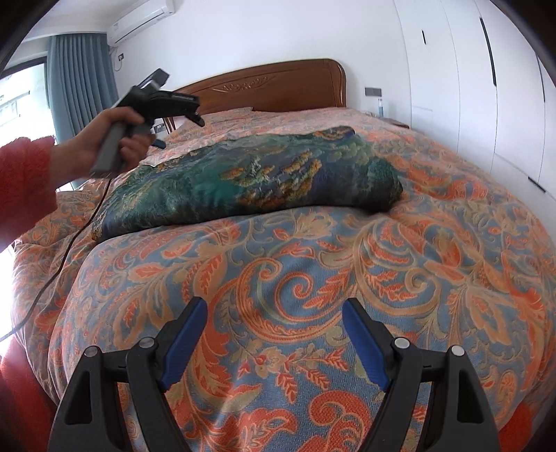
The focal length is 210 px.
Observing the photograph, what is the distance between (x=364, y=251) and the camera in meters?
0.173

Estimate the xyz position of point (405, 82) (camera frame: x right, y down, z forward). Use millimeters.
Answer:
(1284, -1545, 1365)

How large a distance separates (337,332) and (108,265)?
0.883ft

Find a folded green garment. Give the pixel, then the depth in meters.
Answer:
(250, 184), 0.264 meters

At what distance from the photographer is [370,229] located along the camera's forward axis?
0.196 meters

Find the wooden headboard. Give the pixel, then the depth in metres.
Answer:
(278,87), 1.524 metres

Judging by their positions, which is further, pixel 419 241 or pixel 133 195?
pixel 133 195

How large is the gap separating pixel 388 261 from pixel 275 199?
15.4cm

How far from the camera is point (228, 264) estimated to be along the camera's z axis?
0.187 meters

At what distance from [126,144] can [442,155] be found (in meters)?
0.625

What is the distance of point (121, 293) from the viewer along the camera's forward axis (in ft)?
0.542

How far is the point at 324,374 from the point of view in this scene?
10.6 centimetres

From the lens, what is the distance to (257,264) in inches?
7.35

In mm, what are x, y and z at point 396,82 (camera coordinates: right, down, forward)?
(1184, -1523, 1393)

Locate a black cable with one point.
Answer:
(63, 257)

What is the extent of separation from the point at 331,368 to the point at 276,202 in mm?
198

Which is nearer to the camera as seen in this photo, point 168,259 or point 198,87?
point 168,259

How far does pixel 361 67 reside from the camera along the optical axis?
1.373 metres

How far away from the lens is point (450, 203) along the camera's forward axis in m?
0.236

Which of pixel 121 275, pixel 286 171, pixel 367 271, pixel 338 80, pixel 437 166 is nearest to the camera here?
pixel 367 271
